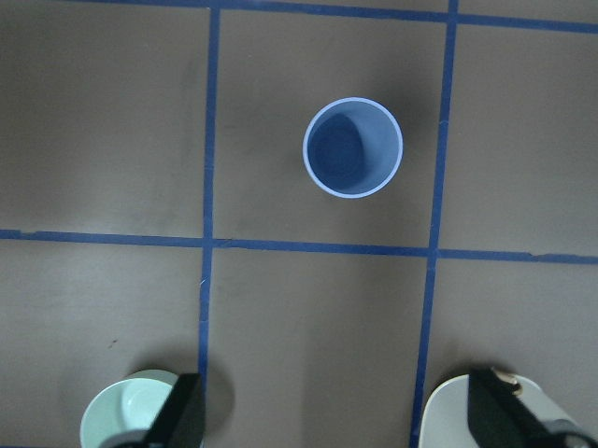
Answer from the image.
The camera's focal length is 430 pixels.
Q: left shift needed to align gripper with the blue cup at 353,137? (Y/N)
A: N
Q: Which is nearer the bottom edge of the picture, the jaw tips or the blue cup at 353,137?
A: the jaw tips
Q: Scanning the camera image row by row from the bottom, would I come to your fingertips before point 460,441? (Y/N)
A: N
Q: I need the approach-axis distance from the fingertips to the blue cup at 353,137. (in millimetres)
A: 289 millimeters
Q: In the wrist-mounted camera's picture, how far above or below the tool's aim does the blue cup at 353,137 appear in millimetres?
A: up by 113 millimeters
